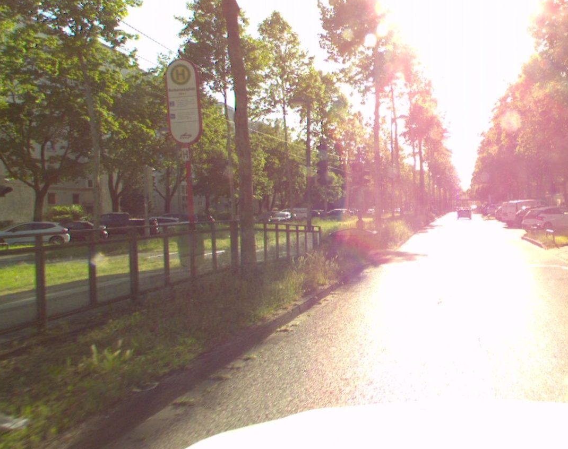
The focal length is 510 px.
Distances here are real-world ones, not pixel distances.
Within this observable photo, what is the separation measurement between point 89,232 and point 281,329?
2353mm

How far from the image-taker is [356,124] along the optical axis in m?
68.4

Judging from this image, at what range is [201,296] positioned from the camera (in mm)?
7846

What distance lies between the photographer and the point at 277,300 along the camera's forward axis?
25.5 ft

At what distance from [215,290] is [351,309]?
1987 mm

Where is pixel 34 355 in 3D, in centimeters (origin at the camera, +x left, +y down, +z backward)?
(197, 109, -537)

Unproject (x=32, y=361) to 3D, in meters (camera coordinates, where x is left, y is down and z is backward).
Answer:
(1.95, 1.11, -5.26)

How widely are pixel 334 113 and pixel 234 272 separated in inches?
1931

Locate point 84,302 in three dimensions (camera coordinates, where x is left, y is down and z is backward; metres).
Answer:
(2.32, 0.96, -7.73)

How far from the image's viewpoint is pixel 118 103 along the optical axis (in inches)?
1744

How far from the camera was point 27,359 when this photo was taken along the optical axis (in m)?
5.31

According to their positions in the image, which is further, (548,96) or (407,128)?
(407,128)

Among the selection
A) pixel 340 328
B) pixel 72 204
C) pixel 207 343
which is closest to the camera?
pixel 207 343

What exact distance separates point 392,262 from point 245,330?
8.22 metres

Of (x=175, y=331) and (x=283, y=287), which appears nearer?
(x=175, y=331)

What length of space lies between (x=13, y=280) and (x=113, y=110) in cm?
3251

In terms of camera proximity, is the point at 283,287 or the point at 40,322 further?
the point at 283,287

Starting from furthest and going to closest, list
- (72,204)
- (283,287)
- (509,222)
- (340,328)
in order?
(72,204)
(509,222)
(283,287)
(340,328)

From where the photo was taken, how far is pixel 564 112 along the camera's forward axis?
95.1 feet

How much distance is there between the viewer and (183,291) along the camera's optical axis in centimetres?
790

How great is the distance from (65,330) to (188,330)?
1087 millimetres

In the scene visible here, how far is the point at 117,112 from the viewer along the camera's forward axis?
143ft

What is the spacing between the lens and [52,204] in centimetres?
6299
